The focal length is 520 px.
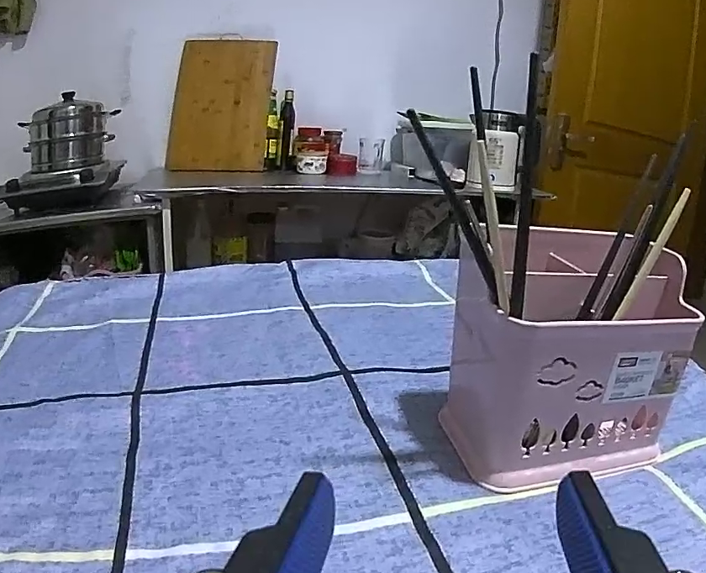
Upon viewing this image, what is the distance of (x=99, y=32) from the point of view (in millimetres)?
1410

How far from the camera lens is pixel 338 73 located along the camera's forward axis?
1.65m

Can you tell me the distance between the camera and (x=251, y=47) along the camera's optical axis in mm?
1521

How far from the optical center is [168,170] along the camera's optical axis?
5.171ft

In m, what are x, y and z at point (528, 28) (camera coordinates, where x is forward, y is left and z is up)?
(1.736, -0.622, 1.013)

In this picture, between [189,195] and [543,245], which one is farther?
[189,195]

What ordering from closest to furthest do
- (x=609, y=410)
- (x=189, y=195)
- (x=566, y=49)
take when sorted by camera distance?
(x=609, y=410)
(x=189, y=195)
(x=566, y=49)

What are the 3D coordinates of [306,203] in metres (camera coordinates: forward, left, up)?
(1.665, 0.155, 0.268)

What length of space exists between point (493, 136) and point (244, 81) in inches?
31.08

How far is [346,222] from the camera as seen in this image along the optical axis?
172.6cm

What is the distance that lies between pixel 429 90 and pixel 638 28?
0.78 metres

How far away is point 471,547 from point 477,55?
1838mm

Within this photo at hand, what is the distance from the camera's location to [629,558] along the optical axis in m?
0.07

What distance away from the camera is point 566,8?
1379 millimetres

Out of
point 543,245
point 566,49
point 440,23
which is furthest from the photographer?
point 440,23

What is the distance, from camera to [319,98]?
1665 mm

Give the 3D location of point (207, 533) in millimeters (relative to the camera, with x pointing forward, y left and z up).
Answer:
(242, 81, -125)

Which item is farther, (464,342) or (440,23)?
(440,23)

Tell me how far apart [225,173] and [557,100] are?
1054mm

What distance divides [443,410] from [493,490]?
8.1 cm

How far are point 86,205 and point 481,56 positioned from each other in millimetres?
1400

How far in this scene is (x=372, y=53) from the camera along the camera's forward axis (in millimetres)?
1654

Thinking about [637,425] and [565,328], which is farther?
[637,425]
